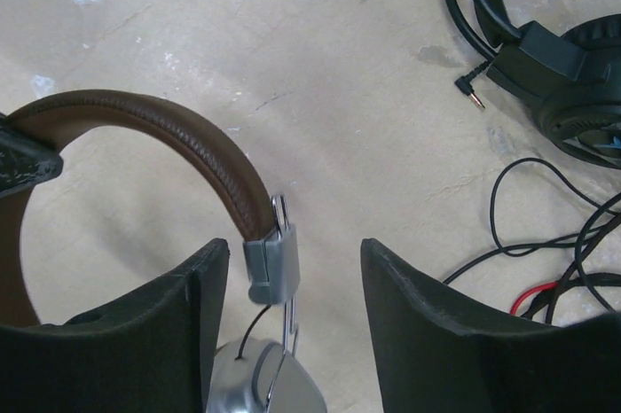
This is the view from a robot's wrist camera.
Question: Which sits closer to the frame's left border: the grey slider at (272, 262) or the loose jack plug at (466, 84)?
Answer: The grey slider

Question: Ranked by vertical place in the image, with rank 1 nearest the top edge, which of the grey slider at (272, 262) or the loose jack plug at (466, 84) has the higher-numbered rank?
Answer: The grey slider

Question: Does the loose jack plug at (466, 84) fall short of being as far from the camera as the grey slider at (272, 262)?
Answer: No

Question: Told to pick the object farther left in the photo, which should the robot choose: the grey slider at (272, 262) or the loose jack plug at (466, 84)?
Answer: The grey slider

Question: Raising the minimum range of a depth filter until one of the grey slider at (272, 262) or the loose jack plug at (466, 84) is dropped, which goes first?
Answer: The grey slider

Question: Suppose the photo is turned upside down. Does the loose jack plug at (466, 84) end up nearer the bottom than the grey slider at (272, 262)?
Answer: Yes

